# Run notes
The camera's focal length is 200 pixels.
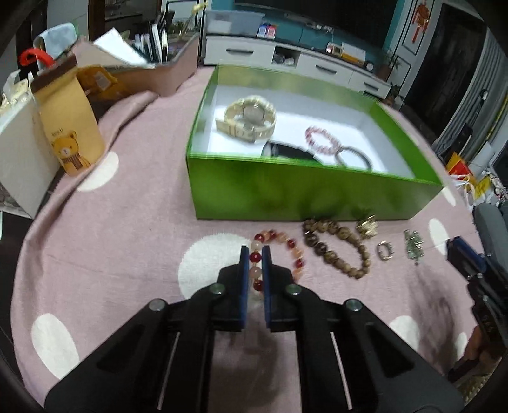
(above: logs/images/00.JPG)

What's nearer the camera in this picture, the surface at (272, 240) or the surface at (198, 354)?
the surface at (198, 354)
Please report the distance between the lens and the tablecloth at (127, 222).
15.1 centimetres
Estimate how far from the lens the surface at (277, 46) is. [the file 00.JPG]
131.0 centimetres
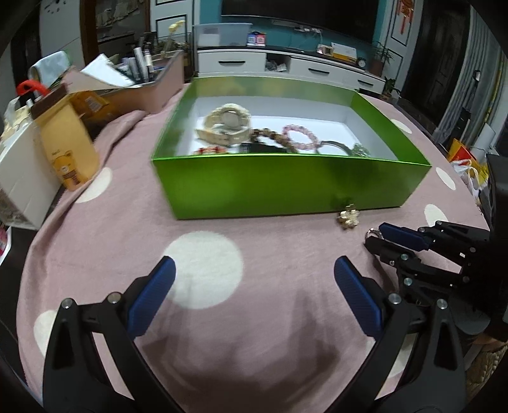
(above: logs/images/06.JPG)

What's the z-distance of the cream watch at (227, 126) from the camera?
27.2 centimetres
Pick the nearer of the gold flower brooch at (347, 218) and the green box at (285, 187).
the green box
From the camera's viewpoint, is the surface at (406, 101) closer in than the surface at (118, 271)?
no
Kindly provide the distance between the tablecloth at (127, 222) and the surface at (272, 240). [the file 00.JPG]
13.3 centimetres
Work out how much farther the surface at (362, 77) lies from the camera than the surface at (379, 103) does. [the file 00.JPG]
126.6 centimetres
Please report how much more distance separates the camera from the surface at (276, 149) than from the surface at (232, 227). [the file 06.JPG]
4.7 centimetres
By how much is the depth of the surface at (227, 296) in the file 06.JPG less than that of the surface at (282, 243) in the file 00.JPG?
2.9 centimetres
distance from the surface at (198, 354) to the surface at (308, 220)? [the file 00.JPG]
15.2 centimetres
